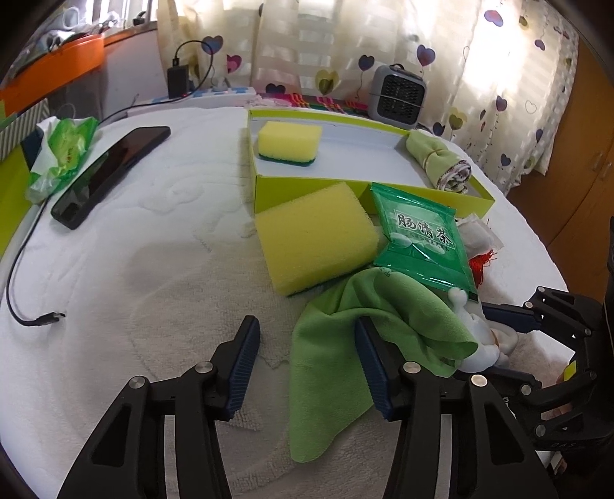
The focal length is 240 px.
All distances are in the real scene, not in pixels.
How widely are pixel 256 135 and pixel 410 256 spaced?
0.22m

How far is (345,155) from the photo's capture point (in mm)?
247

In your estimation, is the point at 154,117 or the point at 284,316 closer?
the point at 284,316

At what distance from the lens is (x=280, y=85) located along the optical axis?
426 millimetres

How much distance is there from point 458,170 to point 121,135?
1.427 feet

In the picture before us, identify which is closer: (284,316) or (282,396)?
(282,396)

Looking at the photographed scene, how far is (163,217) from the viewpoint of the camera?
15.6cm

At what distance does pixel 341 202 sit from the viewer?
0.13 meters

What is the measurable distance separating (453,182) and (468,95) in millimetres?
570

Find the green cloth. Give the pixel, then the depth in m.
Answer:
(333, 358), 0.108 m

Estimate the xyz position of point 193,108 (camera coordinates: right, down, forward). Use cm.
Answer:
(-18.7, -25.2, 30.0)

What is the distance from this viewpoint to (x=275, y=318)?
5.03 inches

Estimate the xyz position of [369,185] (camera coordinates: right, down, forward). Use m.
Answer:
(0.047, -0.055, 0.162)

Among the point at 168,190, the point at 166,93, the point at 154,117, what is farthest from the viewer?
the point at 166,93

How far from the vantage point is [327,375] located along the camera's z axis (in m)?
0.10

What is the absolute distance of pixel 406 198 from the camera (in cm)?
14.9

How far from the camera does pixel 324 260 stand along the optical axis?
4.59 inches

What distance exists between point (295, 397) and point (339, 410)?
0.074 ft
